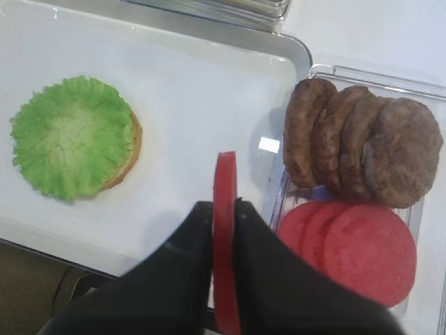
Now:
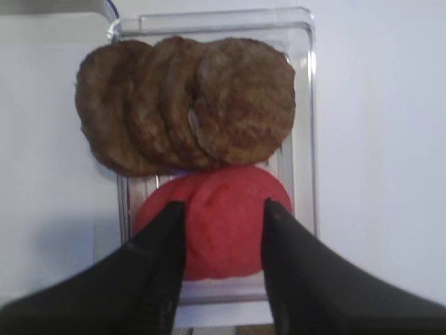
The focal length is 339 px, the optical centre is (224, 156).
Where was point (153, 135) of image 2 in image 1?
[331, 154]
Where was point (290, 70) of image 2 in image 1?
[440, 139]
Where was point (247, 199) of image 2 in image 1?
[379, 237]
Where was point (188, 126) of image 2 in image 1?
[360, 155]
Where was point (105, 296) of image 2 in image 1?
on the gripper
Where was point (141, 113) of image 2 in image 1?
[328, 134]
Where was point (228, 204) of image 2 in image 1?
[364, 236]
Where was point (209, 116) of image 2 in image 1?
[384, 151]
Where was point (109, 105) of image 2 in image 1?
[308, 121]
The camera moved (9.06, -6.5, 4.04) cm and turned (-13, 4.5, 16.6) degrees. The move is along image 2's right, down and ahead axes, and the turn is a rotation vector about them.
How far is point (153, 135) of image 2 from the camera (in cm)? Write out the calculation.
Same point in image 1: (331, 154)
Lens distortion: small
With the camera's turn undone = (331, 154) rotated by (13, -4.5, -16.6) degrees = (290, 50)
Shift in x = 290 − 153 = 137 px
Pixels from centre = 290 − 224 = 66 px
Depth = (focal length × move right − pixels from centre × move ahead) / shift = (339 × 9.06 − 66 × 4.04) / 137 = (3071.34 − 266.64) / 137 = 2804.7 / 137 = 20.5 cm
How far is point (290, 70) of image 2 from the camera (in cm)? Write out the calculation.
Same point in image 1: (440, 139)
Lens distortion: small
With the camera's turn undone = (440, 139) rotated by (13, -4.5, -16.6) degrees = (391, 4)
Shift in x = 391 − 290 = 101 px
Pixels from centre = 391 − 224 = 167 px
Depth = (focal length × move right − pixels from centre × move ahead) / shift = (339 × 9.06 − 167 × 4.04) / 101 = (3071.34 − 674.68) / 101 = 2396.66 / 101 = 23.7 cm
